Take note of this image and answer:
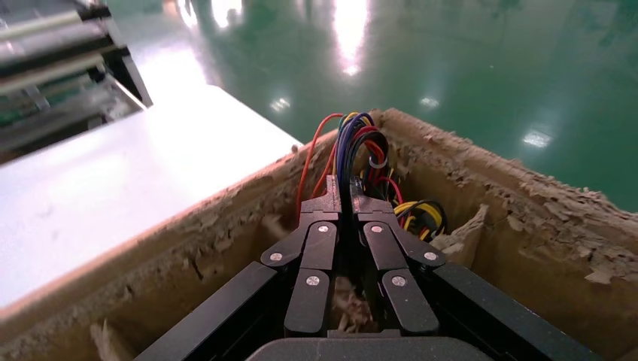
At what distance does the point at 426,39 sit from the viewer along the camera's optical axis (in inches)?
99.79

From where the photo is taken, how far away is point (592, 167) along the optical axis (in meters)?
1.447

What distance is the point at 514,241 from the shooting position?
179 millimetres

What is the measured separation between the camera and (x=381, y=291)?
0.089 meters

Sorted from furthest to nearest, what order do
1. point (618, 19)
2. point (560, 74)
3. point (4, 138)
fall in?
point (618, 19) > point (560, 74) > point (4, 138)

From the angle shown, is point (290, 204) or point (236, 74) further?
point (236, 74)

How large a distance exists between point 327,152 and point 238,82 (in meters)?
2.237

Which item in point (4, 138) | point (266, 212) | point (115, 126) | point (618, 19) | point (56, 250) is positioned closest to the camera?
point (266, 212)

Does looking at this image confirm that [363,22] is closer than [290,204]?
No

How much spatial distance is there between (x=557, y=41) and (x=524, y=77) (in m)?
0.647

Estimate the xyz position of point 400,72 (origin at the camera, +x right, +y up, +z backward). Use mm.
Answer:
(528, 744, -2190)

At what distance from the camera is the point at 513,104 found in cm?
183.6

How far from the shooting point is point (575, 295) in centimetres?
16.4

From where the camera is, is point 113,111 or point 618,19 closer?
point 113,111

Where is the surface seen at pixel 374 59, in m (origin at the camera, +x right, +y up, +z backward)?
(0.378, 0.891, -2.352)

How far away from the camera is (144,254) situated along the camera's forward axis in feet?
0.508

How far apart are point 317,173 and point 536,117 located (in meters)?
1.942

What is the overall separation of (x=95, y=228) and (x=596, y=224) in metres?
0.625

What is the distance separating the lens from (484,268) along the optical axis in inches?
8.15

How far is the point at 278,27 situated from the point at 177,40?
2.987ft

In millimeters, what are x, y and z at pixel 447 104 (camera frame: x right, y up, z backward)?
(724, 459, -1886)

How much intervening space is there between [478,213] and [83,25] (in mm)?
1162

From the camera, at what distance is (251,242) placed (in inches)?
7.27
